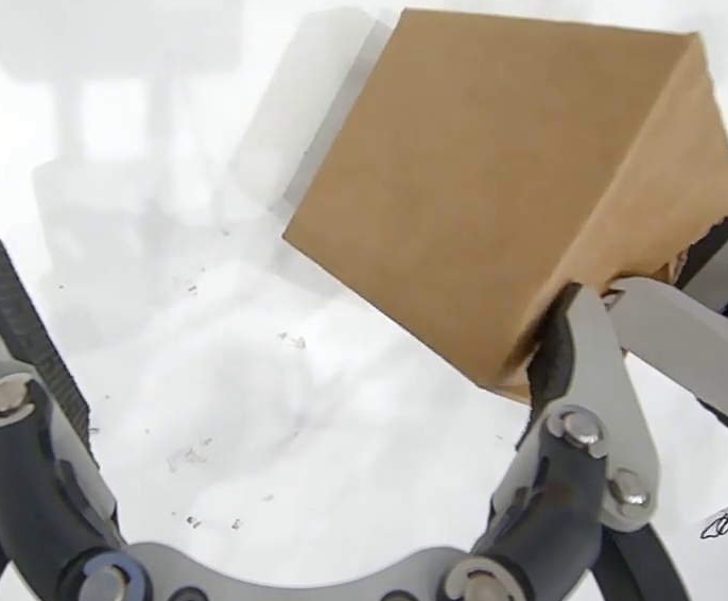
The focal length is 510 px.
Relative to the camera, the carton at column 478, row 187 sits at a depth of 13.1 centimetres.
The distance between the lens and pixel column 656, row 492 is 8.8 centimetres.
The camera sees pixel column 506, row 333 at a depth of 12.1 centimetres.
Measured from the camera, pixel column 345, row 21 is 15.7 centimetres away.
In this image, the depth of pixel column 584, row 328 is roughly 11.3 centimetres.
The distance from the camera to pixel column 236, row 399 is 19.6 centimetres.
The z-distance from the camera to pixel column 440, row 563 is 6.7 centimetres.
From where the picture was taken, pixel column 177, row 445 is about 19.2 centimetres away.
